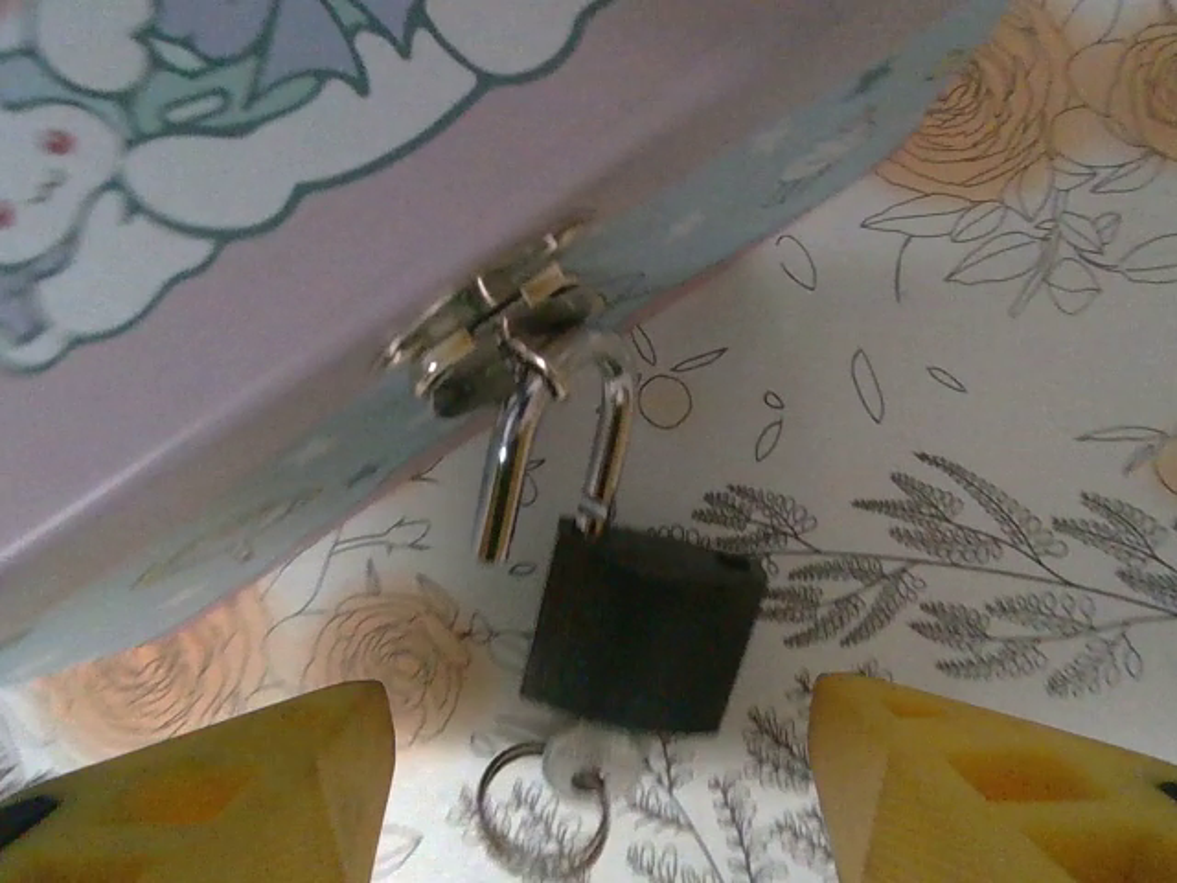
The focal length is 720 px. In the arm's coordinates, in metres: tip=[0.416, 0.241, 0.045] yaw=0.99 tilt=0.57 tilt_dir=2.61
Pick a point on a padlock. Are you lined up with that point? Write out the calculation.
Padlock: at (648, 615)
Spot straight below the gripper: (603, 706)
Offset right in the picture ≈ 0.006 m
Offset up in the picture ≈ 0.012 m
Picture right, in the arm's axes = (cos(yaw), sin(yaw)) = (cos(0.99), sin(0.99)) = (0.549, 0.836)
Picture up, in the arm's axes = (-sin(yaw), cos(yaw)) = (-0.836, 0.549)
Move = offset right × picture right + offset up × picture up = 0.006 × (0.549, 0.836) + 0.012 × (-0.836, 0.549) = (-0.007, 0.012) m
New position = tip + move = (0.416, 0.241) + (-0.007, 0.012) = (0.409, 0.253) m
Length of the move = √((-0.007)² + 0.012²) = 0.014 m
Lined up (within 0.02 m)? 0.014 < 0.02, so yes
